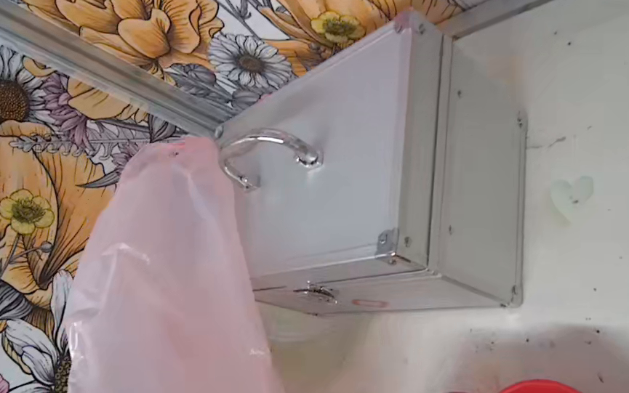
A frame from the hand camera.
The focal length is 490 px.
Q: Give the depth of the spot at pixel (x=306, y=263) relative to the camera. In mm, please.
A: 349mm
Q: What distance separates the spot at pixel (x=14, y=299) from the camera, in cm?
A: 67.1cm
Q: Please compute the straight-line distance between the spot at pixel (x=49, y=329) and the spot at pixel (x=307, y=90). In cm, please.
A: 53.5cm
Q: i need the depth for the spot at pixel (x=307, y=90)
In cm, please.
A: 40.4cm
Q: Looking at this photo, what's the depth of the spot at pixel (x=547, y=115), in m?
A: 0.412m
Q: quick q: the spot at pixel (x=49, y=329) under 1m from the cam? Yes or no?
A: yes
